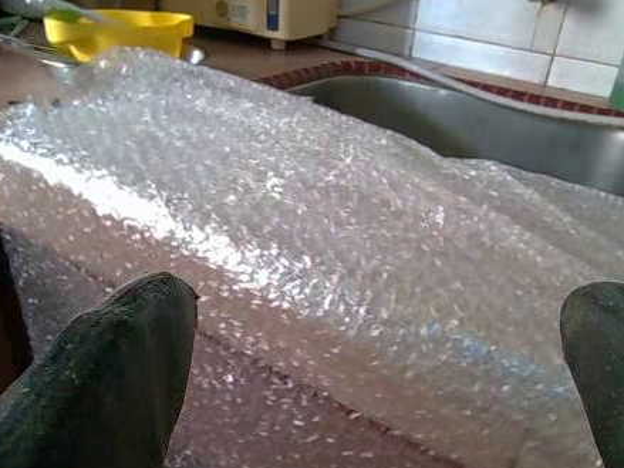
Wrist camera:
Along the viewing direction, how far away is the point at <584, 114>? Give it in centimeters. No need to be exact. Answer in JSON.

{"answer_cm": 62}

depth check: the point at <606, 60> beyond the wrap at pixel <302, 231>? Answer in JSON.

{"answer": true}

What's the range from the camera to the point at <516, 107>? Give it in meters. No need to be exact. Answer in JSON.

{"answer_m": 0.65}

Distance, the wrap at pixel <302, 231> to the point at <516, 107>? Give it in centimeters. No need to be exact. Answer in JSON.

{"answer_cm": 47}

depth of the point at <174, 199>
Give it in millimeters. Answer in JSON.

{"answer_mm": 304}

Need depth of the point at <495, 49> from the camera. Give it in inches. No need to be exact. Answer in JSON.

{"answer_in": 29}

